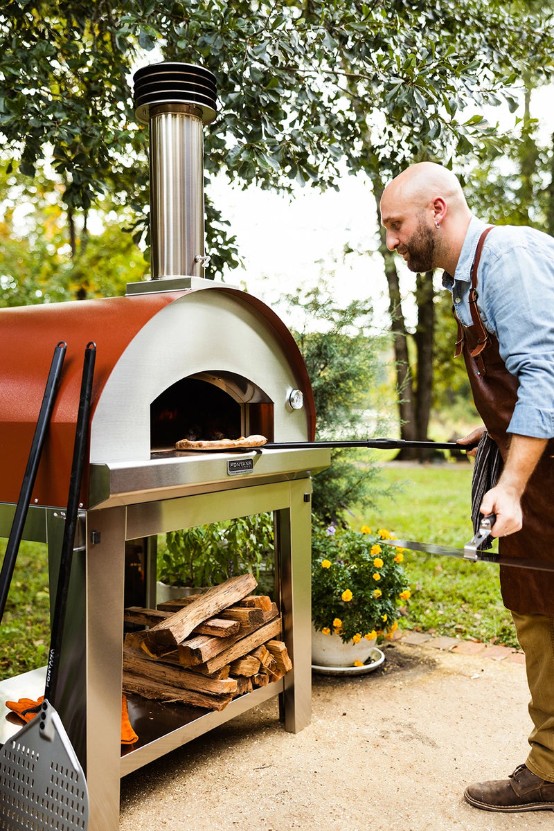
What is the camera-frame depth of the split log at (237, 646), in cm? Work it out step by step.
Edges: (196, 671), (281, 621)
Physical size across the view ~ 39.0 cm
Apparent size = sqrt((281 - 196)**2 + (671 - 621)**2) = 99 px
Focal length ~ 670 px
Distance from the camera = focal length * physical size / apparent size = 670 * 39.0 / 99 = 263.9 cm
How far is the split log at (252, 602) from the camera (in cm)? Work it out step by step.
Edges: (238, 602), (271, 608)
Physical size across the view ~ 13.8 cm
Apparent size = sqrt((271 - 238)**2 + (608 - 602)**2) = 34 px
Distance from the camera = focal length * physical size / apparent size = 670 * 13.8 / 34 = 271.9 cm
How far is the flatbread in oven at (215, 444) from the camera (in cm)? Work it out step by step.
Edges: (175, 446), (267, 440)
Physical size across the view ~ 34.2 cm
Apparent size = sqrt((267 - 175)**2 + (446 - 440)**2) = 92 px
Distance from the camera = focal length * physical size / apparent size = 670 * 34.2 / 92 = 249.1 cm
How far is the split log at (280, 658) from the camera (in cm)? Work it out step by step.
Edges: (272, 639), (288, 671)
Physical size across the view ~ 14.7 cm
Apparent size = sqrt((288 - 272)**2 + (671 - 639)**2) = 36 px
Distance from the camera = focal length * physical size / apparent size = 670 * 14.7 / 36 = 273.6 cm
